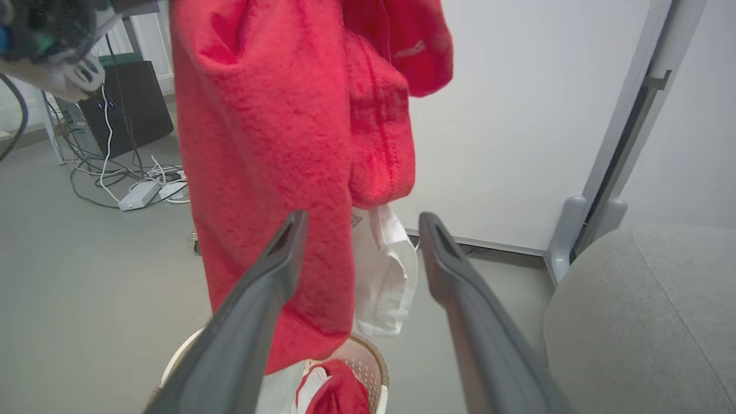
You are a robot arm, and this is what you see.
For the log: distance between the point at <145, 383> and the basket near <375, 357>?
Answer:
roughly 468 mm
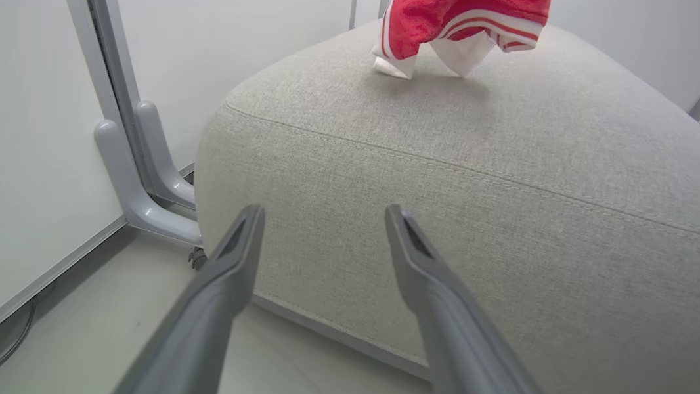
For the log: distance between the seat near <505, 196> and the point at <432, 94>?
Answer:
roughly 116 mm
